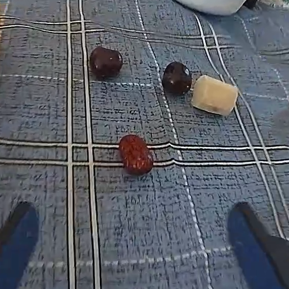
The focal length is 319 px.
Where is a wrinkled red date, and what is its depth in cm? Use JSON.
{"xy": [136, 155], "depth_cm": 21.4}
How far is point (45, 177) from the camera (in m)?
0.200
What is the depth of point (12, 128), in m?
0.218
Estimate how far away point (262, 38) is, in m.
0.396
